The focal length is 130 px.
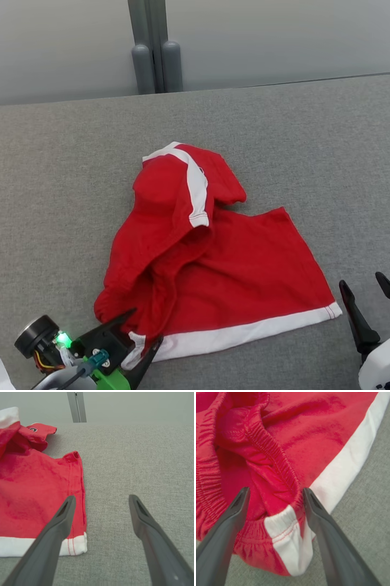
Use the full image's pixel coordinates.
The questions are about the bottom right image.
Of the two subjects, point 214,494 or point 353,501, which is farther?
point 353,501

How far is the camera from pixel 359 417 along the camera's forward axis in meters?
0.152

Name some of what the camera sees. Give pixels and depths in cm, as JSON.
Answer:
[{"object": "elastic waistband", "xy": [272, 459], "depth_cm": 12.3}]

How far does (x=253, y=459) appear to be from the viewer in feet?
0.416

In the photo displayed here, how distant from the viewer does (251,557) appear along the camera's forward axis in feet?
0.288

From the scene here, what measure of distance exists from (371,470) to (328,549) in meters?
0.103

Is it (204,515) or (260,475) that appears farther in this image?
(260,475)

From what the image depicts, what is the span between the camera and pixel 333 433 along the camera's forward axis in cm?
14.3

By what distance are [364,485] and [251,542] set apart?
0.365ft

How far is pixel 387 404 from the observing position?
17.4cm

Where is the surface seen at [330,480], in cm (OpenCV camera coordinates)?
(3.4, -0.7, 12.7)

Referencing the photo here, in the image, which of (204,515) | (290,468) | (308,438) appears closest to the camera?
(204,515)

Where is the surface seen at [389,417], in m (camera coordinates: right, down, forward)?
(0.113, -0.084, 0.166)

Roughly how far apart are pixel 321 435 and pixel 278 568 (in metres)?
0.128

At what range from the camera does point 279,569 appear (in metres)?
0.088

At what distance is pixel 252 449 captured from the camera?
12.4 cm

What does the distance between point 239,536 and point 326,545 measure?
58 mm

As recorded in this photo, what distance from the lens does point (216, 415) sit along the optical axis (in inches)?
4.11
